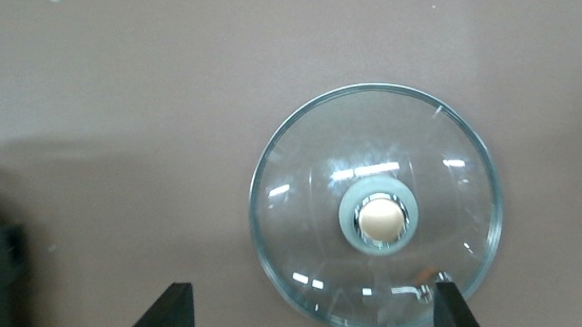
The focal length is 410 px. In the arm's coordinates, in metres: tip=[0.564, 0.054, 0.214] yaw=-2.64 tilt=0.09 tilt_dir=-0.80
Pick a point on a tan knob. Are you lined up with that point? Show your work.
Tan knob: at (381, 216)
Where the gripper would land: (336, 200)
Gap right in the image ≈ 0.039 m
Gap up in the image ≈ -0.006 m
Image right, in the arm's axes = (cos(yaw), sin(yaw)) = (cos(-2.64), sin(-2.64)) = (-0.877, -0.481)
Image up, in the arm's axes = (-sin(yaw), cos(yaw)) = (0.481, -0.877)
Move = gap right × image right + gap up × image up = 0.039 × (-0.877, -0.481) + (-0.006) × (0.481, -0.877) = (-0.037, -0.013) m
Target = tip + move = (0.564, 0.054) + (-0.037, -0.013) = (0.527, 0.041) m
Length of the move = √((-0.037)² + (-0.013)²) = 0.039 m
Lined up (within 0.02 m)? 0.039 ≥ 0.02, so no
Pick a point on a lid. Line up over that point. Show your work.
Lid: at (375, 196)
Where the gripper would land: (336, 200)
Gap right in the image ≈ 0.035 m
Gap up in the image ≈ 0.010 m
Image right, in the arm's axes = (cos(yaw), sin(yaw)) = (cos(-2.64), sin(-2.64)) = (-0.877, -0.481)
Image up, in the arm's axes = (-sin(yaw), cos(yaw)) = (0.481, -0.877)
Move = gap right × image right + gap up × image up = 0.035 × (-0.877, -0.481) + 0.010 × (0.481, -0.877) = (-0.026, -0.026) m
Target = tip + move = (0.564, 0.054) + (-0.026, -0.026) = (0.538, 0.028) m
Length of the move = √((-0.026)² + (-0.026)²) = 0.037 m
Lined up before the move (within 0.02 m)? 0.037 ≥ 0.02, so no
